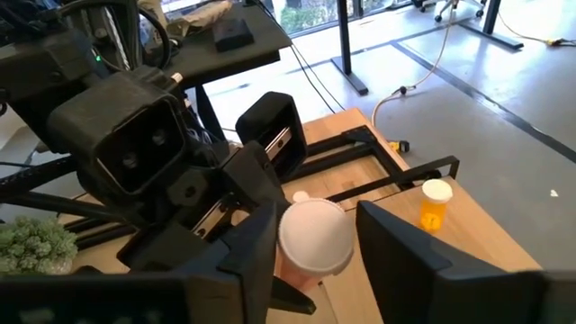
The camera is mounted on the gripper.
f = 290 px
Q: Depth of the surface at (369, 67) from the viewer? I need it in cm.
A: about 260.5 cm
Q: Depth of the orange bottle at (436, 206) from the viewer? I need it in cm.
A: about 28.5 cm
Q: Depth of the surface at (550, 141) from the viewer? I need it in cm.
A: about 162.2 cm
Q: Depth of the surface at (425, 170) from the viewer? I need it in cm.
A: about 36.9 cm
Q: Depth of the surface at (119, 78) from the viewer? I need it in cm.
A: about 14.4 cm
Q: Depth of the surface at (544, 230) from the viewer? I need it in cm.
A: about 127.0 cm
